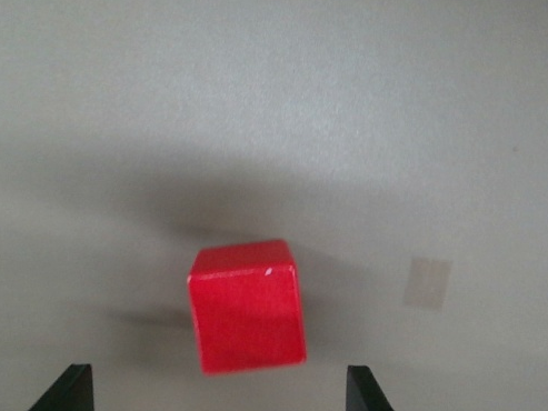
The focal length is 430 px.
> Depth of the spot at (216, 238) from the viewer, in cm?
24.0 centimetres
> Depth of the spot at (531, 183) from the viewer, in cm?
24.7 centimetres
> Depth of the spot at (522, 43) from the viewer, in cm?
23.5 centimetres
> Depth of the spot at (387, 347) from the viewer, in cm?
25.6 centimetres
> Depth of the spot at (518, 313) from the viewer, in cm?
25.9 centimetres
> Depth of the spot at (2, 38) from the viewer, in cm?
21.6 centimetres
